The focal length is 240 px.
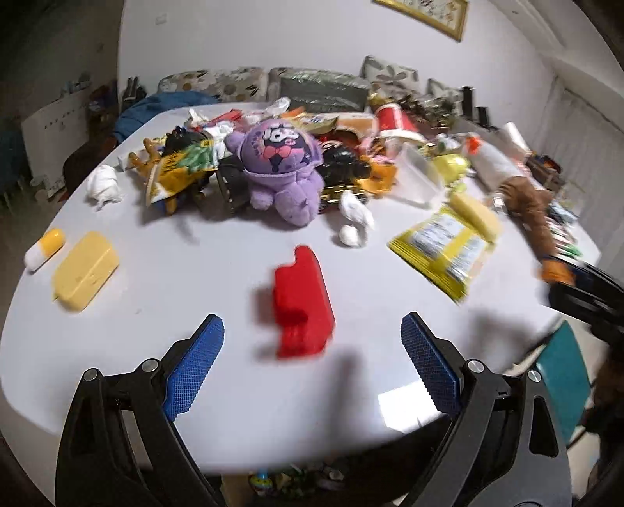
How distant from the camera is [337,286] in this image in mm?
164

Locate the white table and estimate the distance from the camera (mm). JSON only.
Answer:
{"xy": [195, 312], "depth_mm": 132}

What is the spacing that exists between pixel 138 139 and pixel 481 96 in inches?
116.17

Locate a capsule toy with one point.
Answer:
[43, 250]

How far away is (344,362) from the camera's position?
0.410 feet

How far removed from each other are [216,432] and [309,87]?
0.64 metres

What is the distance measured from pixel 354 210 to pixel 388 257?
0.164ft

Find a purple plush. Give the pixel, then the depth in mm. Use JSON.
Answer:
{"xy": [279, 168], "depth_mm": 173}

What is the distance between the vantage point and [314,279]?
0.445 ft

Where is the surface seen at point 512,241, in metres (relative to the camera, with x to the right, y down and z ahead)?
(0.284, -0.017, 0.256)

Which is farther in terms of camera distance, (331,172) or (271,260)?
(331,172)

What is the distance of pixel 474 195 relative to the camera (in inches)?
13.51

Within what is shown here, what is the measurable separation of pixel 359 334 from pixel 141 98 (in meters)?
1.87

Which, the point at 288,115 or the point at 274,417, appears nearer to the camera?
the point at 274,417

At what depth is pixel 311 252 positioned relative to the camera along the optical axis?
0.15 metres

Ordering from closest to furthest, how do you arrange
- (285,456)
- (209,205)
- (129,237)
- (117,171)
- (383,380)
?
(285,456), (383,380), (129,237), (209,205), (117,171)

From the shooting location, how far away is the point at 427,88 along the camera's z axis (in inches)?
63.65

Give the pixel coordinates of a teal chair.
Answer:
(566, 374)

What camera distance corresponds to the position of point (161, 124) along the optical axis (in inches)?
16.35

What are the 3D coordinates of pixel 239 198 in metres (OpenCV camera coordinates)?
(-0.059, -0.044, 0.182)

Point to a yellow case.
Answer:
(84, 269)

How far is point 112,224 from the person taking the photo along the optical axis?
17.1 centimetres
